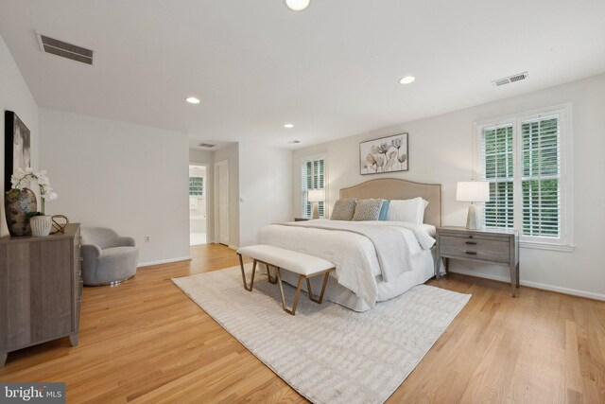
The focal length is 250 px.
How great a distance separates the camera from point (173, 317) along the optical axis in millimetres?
2453

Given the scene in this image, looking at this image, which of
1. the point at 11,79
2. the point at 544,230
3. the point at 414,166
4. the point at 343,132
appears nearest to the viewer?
the point at 11,79

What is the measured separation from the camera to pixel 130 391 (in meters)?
1.51

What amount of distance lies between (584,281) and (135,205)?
20.2 feet

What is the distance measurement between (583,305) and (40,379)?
467cm

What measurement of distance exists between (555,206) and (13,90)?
5.79 metres

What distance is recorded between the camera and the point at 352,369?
1660 millimetres

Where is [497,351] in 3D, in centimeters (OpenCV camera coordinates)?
(143, 109, 185)

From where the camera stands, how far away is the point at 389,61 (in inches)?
94.4

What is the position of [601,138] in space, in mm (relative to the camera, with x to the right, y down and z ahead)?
(3176, -672, 2688)

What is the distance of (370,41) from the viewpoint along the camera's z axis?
6.83 ft

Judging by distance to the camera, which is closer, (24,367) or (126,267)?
(24,367)

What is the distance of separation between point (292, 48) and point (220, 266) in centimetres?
344

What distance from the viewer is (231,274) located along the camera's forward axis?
374cm

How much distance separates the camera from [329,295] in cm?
276

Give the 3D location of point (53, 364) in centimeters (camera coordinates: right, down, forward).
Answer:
(-172, 113, 175)

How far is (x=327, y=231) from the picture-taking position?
2896mm

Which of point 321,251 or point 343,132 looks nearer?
point 321,251

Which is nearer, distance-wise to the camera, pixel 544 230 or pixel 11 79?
pixel 11 79

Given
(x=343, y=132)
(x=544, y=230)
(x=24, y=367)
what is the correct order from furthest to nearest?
(x=343, y=132)
(x=544, y=230)
(x=24, y=367)

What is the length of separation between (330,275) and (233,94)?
2.43m

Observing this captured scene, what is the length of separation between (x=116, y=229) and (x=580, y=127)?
6.31m

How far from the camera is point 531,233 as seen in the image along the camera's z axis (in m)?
3.12
